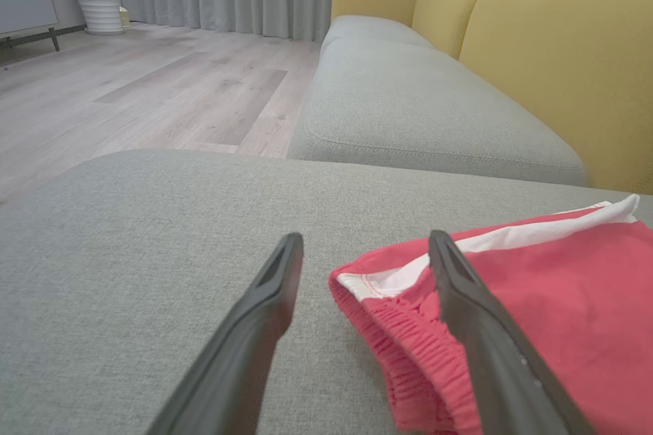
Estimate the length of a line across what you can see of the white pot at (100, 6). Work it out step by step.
Real size ≈ 28.3 cm
Edge pixels: (81, 9), (120, 4)
Size in pixels = √((120 − 81)² + (9 − 4)²) = 39 px
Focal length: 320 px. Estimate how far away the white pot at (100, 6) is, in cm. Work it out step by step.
Distance = focal length × real size ÷ size in pixels = 320 × 28.3 ÷ 39 = 232.2 cm
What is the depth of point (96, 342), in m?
0.167
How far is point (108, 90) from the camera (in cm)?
149.2
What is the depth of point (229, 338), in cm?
6.6
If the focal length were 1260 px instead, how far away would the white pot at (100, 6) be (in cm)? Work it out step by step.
Distance = focal length × real size ÷ size in pixels = 1260 × 28.3 ÷ 39 = 914.3 cm
